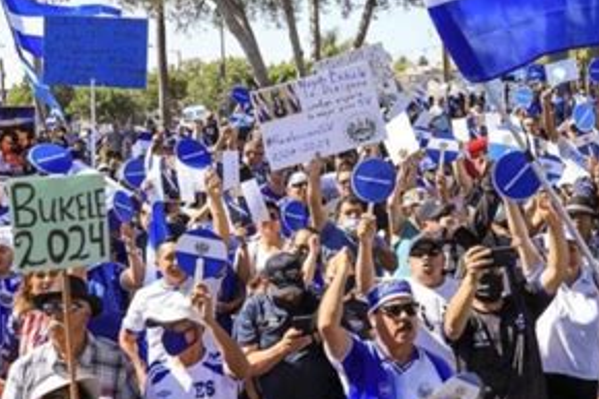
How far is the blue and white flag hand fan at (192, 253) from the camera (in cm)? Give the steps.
Edge pixels: (175, 257), (228, 257)
Real size ≈ 26.2 cm
Apparent size = 228 - 175 = 53 px
Focal length ≈ 1280 px
Distance from the camera = focal length · real size / apparent size = 1280 · 26.2 / 53 = 632.8 cm
